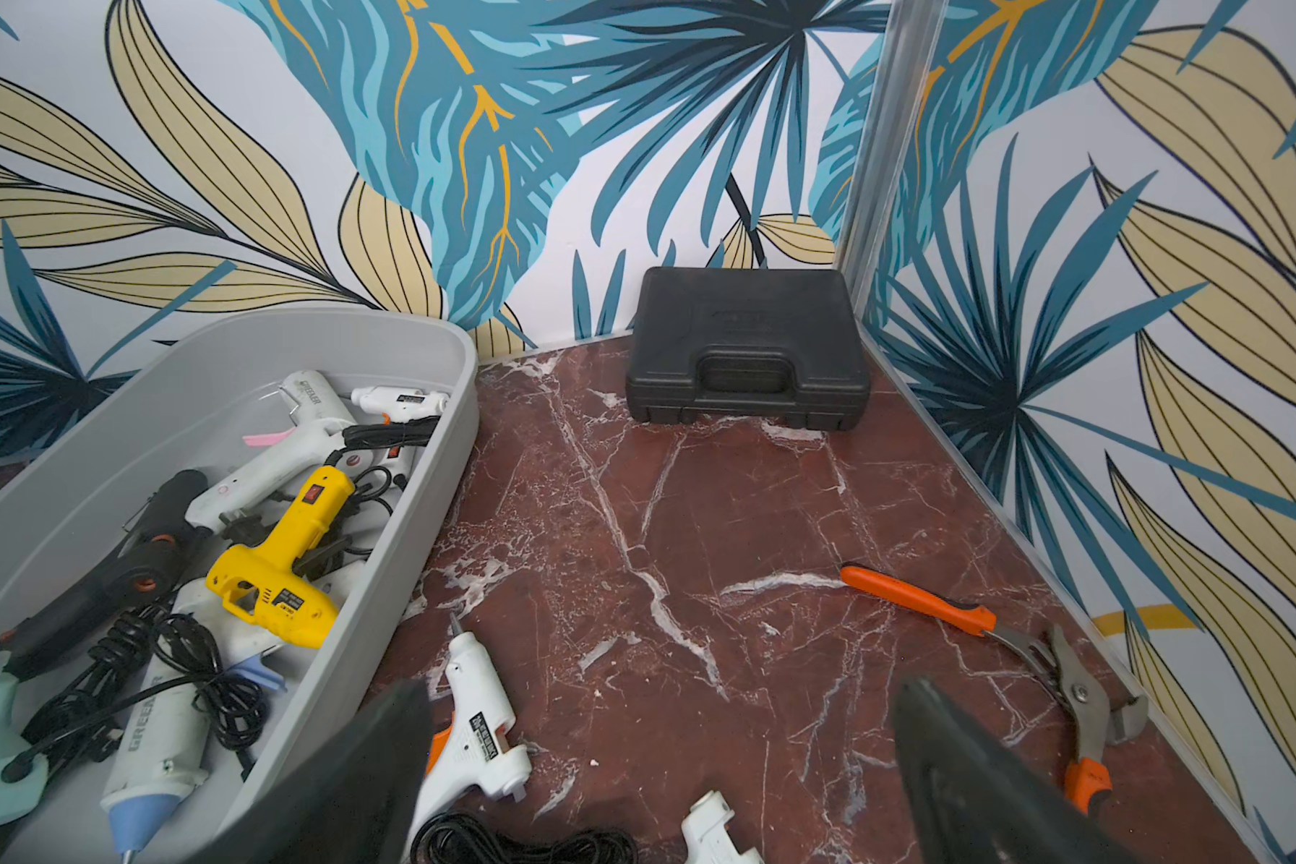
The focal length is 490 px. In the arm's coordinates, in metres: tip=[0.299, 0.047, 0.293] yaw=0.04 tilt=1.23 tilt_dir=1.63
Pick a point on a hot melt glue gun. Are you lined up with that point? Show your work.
Hot melt glue gun: pixel (257, 586)
Going straight down, the gripper lands at: (686, 857)
Error right in the picture ≈ -0.305 m
Error up in the picture ≈ 0.135 m
Picture right, in the arm's axes = (cos(yaw), sin(yaw)) = (cos(0.04), sin(0.04)) = (0.999, 0.040)
Picture up, in the arm's axes = (-sin(yaw), cos(yaw)) = (-0.040, 0.999)
Move = error right × picture right + error up × picture up = -0.305 × (0.999, 0.040) + 0.135 × (-0.040, 0.999) = (-0.310, 0.123) m
New position = tip + move = (0.299, 0.047) + (-0.310, 0.123) = (-0.011, 0.170) m
Length of the move = √((-0.310)² + 0.123²) = 0.334 m
Lined up (within 0.02 m)? 0.334 ≥ 0.02, so no
